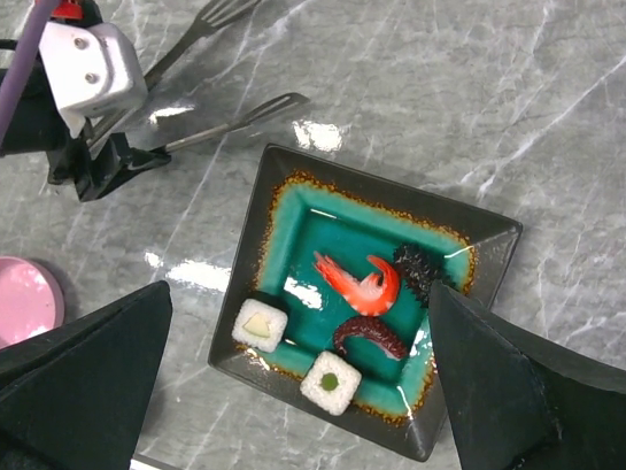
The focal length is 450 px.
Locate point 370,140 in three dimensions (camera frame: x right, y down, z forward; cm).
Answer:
(4.7, -7.8, 37.2)

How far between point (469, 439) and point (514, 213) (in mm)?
274

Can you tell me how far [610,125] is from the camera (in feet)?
1.065

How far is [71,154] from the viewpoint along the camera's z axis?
32.2 centimetres

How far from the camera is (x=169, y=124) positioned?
42.1 cm

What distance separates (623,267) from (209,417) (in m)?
0.381

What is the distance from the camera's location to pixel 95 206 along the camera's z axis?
452 millimetres

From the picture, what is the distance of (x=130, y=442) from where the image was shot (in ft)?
0.385

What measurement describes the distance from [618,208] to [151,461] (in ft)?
1.598

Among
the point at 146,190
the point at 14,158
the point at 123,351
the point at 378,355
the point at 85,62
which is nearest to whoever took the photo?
the point at 123,351

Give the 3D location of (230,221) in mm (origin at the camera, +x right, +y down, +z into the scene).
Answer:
(-76, -13, 413)

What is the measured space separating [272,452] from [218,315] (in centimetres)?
13.9

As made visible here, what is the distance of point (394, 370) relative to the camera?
0.373m

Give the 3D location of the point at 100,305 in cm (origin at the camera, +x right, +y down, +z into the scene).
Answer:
(-21.9, 7.2, 46.2)

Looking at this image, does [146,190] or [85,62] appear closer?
[85,62]

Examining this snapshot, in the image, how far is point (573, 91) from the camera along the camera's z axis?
32.9cm

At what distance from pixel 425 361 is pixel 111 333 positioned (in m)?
0.298

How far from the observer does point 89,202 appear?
45.4 centimetres

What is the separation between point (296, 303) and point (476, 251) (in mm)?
154

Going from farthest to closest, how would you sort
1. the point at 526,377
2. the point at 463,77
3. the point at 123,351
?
the point at 463,77 → the point at 123,351 → the point at 526,377

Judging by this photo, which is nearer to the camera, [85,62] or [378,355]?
[85,62]

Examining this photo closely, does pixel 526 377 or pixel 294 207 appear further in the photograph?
pixel 294 207

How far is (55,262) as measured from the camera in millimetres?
473
